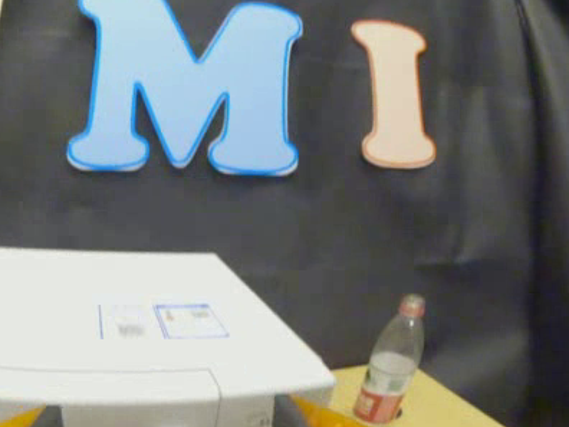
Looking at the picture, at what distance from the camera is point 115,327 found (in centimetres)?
29.4

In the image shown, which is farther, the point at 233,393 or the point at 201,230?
the point at 201,230

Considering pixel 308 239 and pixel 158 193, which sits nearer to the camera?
pixel 158 193

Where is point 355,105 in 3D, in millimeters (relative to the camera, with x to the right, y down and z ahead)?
(130, -207, 774)

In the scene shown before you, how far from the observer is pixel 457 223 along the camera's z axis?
2.859 feet

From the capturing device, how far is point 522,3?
891 millimetres

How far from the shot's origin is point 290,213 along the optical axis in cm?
74.0

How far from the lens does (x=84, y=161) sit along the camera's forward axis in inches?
23.09

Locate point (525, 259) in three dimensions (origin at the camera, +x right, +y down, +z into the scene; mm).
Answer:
(535, 113, 903)

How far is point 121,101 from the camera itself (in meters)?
0.60

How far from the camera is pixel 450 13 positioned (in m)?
0.89

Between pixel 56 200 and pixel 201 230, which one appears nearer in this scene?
pixel 56 200

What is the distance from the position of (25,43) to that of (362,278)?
69.5 centimetres

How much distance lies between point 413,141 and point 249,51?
0.36 metres

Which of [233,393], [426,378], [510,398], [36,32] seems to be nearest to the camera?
[233,393]

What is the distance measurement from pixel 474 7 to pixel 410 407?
94.2 centimetres

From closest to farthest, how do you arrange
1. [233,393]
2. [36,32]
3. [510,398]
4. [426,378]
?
[233,393]
[36,32]
[426,378]
[510,398]

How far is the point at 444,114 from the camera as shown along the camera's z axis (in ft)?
2.88

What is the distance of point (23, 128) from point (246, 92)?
33.8cm

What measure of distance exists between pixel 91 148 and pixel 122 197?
3.58 inches

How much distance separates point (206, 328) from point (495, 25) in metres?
1.01

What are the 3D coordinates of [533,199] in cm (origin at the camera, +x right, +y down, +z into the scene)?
(55.4, -2.9, 90.1)

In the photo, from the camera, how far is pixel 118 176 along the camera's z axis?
607 millimetres
